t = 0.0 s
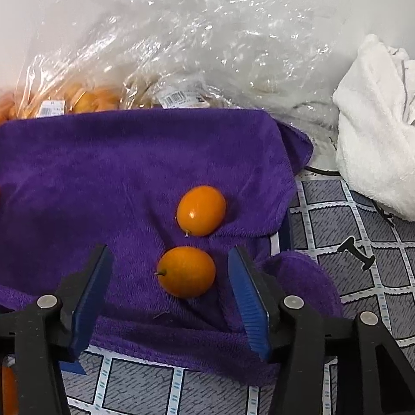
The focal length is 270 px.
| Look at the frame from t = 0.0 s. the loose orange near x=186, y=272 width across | 3.4 centimetres |
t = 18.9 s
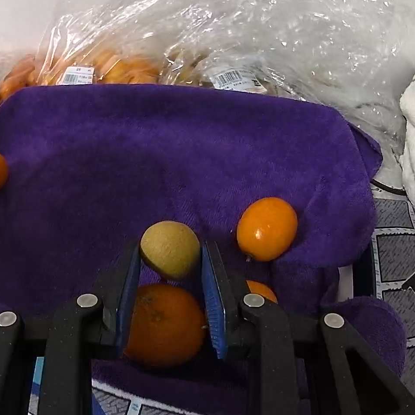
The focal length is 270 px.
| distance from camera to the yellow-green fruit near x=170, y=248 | 10.9 centimetres |
